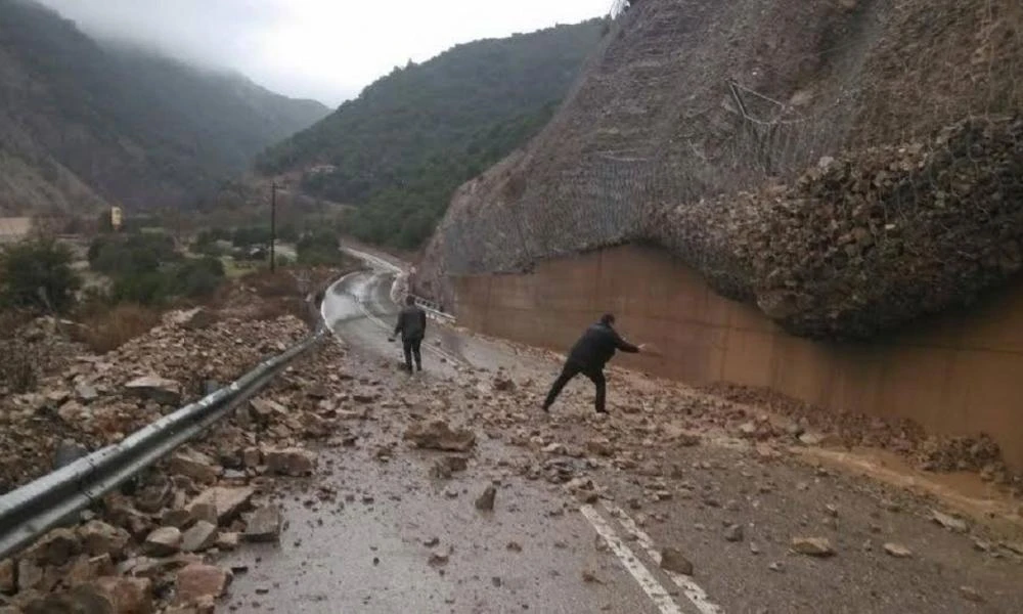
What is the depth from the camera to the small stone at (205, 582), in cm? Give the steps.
Edge pixels: (175, 581), (229, 581)
Physical span parallel to the image plane ~ 27.7 cm
Span in the image = 229 - 175 = 54 px
Focal length ~ 900 px
Distance from the camera = focal length * physical span / span in the image = 900 * 27.7 / 54 = 461.7 cm
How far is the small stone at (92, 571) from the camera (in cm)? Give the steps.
Edge pixels: (64, 578), (112, 561)
Physical span parallel to the image plane ~ 24.9 cm
Span in the image = sqrt((112 - 64)**2 + (578 - 561)**2) = 51 px
Distance from the camera = focal length * physical span / span in the image = 900 * 24.9 / 51 = 439.4 cm
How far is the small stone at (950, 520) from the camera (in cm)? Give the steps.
Edge pixels: (930, 515), (966, 528)
Physical span parallel to the image plane ~ 32.3 cm
Span in the image = sqrt((966 - 930)**2 + (528 - 515)**2) = 38 px
Distance from the camera = focal length * physical span / span in the image = 900 * 32.3 / 38 = 765.0 cm
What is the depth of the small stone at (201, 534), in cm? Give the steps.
Edge pixels: (182, 550), (214, 524)
Physical span parallel to the image plane ~ 24.6 cm
Span in the image = sqrt((214 - 182)**2 + (550 - 524)**2) = 41 px
Distance from the camera = focal length * physical span / span in the image = 900 * 24.6 / 41 = 540.0 cm
